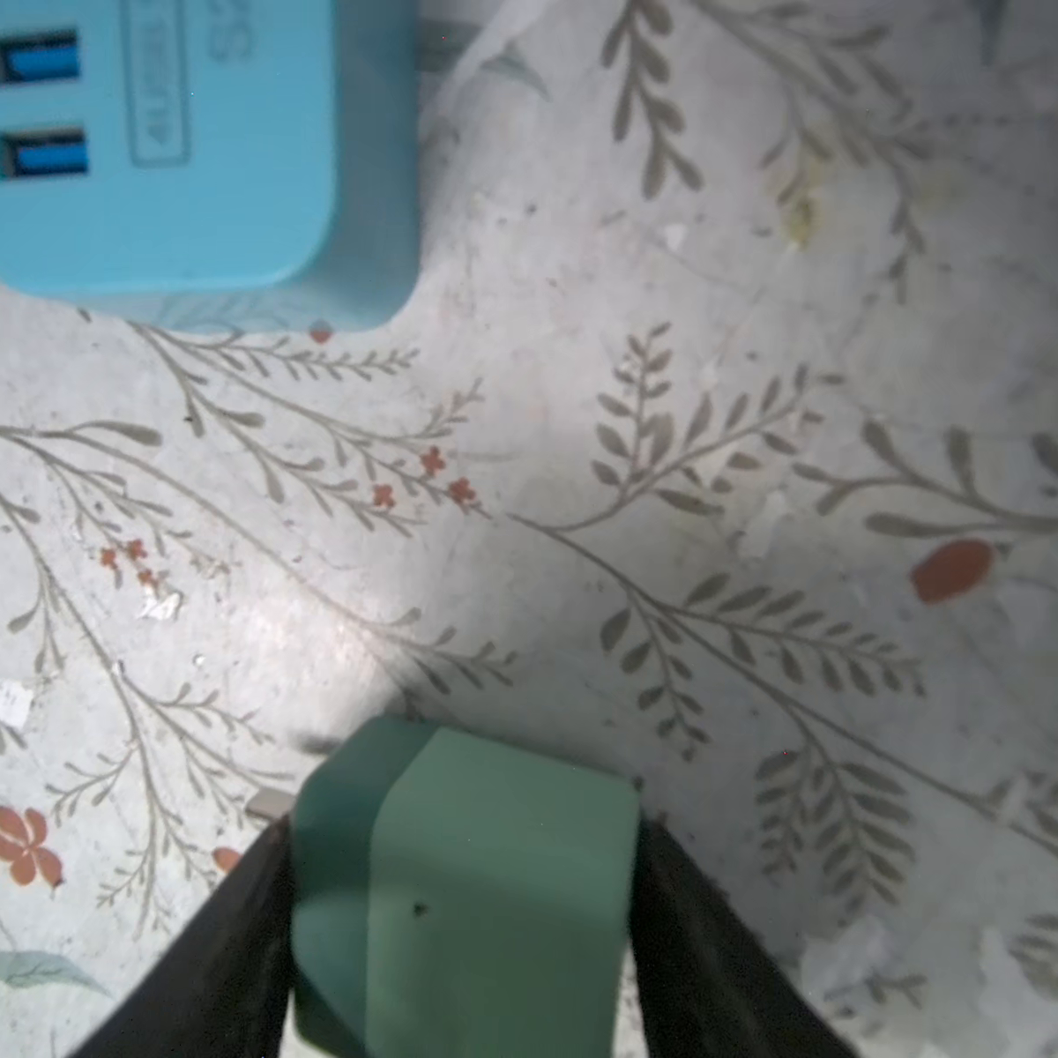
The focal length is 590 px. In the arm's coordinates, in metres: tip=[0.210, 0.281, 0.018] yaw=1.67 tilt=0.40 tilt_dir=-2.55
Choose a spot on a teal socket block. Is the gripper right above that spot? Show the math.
Teal socket block: at (219, 200)
Where the gripper would land: (462, 854)
Gap right in the picture: about -0.023 m
Gap up in the picture: about 0.086 m
Picture right, in the arm's axes = (cos(yaw), sin(yaw)) = (cos(1.67), sin(1.67)) = (-0.099, 0.995)
Picture up, in the arm's axes = (-sin(yaw), cos(yaw)) = (-0.995, -0.099)
Move = gap right * picture right + gap up * picture up = -0.023 * (-0.099, 0.995) + 0.086 * (-0.995, -0.099) = (-0.083, -0.031) m
New position = tip + move = (0.210, 0.281) + (-0.083, -0.031) = (0.127, 0.250) m
Distance to move = sqrt((-0.083)^2 + (-0.031)^2) = 0.089 m
Lined up (within 0.02 m)? 0.089 >= 0.02, so no
